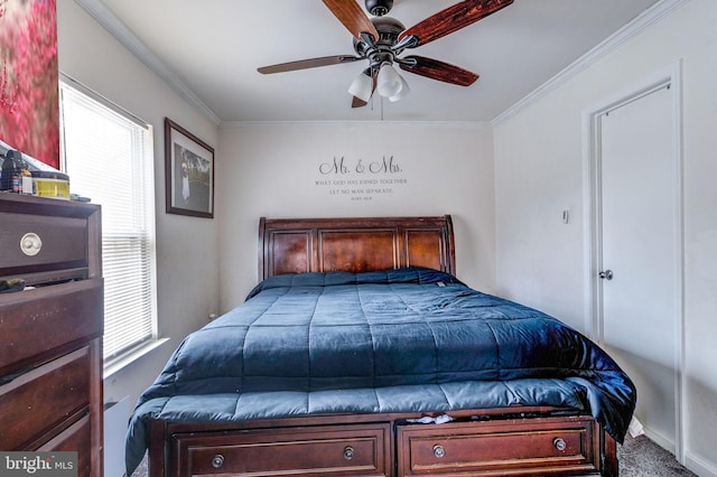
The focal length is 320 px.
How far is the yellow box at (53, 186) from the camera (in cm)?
87.9
